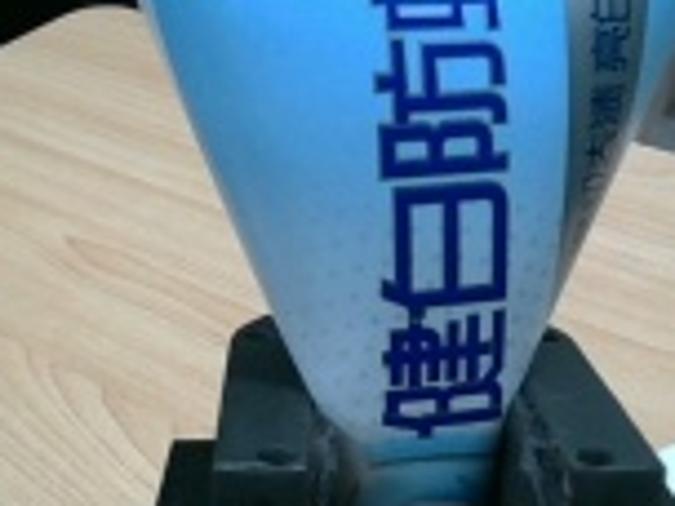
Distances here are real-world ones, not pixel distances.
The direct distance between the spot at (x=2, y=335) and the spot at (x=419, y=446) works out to 272mm.
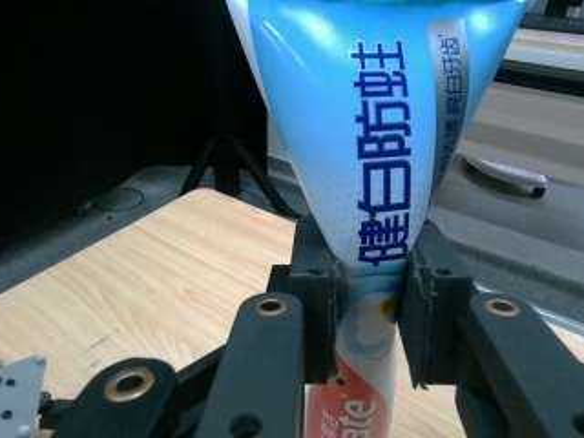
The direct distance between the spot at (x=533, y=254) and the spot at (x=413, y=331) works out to 1575mm.
